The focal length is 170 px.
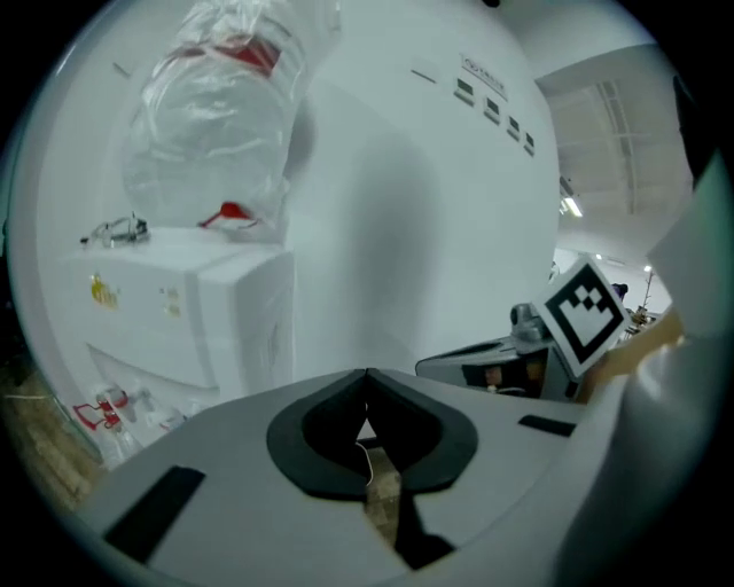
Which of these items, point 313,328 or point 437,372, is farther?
point 313,328

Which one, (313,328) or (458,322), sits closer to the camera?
(313,328)

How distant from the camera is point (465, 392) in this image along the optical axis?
2.91 inches

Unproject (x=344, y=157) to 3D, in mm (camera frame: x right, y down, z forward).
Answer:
(-45, -274, 302)

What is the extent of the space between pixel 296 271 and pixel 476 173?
0.534 metres

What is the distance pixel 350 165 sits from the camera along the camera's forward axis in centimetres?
31.0

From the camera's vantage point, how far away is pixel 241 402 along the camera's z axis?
0.201ft

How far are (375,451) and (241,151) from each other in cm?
98.5

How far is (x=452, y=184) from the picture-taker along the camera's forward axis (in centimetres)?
37.1

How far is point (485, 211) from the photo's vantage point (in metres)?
0.417

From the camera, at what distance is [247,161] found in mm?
146

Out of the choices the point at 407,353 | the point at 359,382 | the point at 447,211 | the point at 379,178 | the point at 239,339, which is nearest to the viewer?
the point at 359,382

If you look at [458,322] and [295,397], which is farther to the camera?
[458,322]

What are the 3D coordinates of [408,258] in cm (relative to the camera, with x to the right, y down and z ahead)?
(10.0, -7.7, 39.9)

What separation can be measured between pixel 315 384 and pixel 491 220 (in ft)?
1.930

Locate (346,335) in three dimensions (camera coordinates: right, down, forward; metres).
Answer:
(-0.049, 0.110, 0.418)

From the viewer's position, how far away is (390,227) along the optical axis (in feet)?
1.207

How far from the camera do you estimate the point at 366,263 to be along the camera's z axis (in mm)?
378

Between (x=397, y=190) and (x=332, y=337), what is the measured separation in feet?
1.225

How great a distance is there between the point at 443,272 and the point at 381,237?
0.194 metres

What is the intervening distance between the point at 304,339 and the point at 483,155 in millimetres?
706

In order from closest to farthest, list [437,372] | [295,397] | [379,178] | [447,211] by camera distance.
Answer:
[295,397] → [437,372] → [379,178] → [447,211]

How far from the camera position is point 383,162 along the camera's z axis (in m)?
0.322
